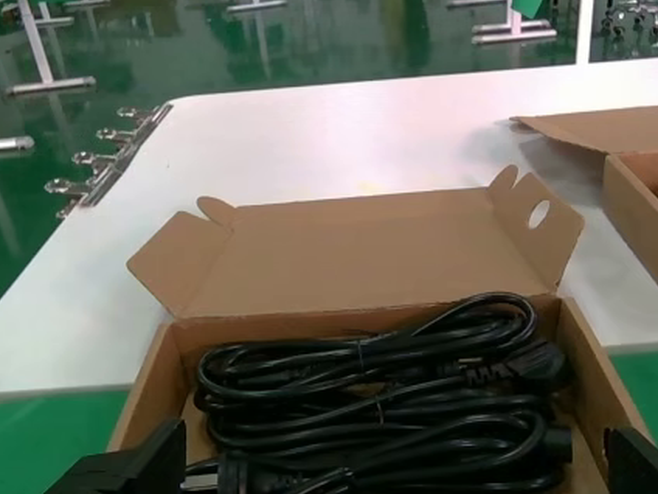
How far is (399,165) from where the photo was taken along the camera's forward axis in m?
0.60

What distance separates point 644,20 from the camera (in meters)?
3.52

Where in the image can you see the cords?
(388, 382)

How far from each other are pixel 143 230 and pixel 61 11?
6.22 meters

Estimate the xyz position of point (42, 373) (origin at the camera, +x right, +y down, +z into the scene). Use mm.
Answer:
(-189, 83, 420)

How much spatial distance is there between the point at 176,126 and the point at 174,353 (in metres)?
0.46

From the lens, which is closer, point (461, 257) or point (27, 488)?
point (27, 488)

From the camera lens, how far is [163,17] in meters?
5.16

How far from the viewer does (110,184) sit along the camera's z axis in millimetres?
653

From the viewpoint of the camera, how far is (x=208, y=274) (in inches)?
17.95

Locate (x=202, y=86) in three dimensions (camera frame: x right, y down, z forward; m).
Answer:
(-0.726, -0.928, 3.502)

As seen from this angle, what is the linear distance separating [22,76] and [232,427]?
14.251 feet

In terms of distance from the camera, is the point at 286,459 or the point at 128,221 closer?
the point at 286,459

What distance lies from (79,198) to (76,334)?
28.3 centimetres

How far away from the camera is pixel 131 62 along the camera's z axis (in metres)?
4.08

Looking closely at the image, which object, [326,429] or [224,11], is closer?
[326,429]

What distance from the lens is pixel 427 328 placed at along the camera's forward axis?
0.36m

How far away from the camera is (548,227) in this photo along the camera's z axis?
0.40 metres
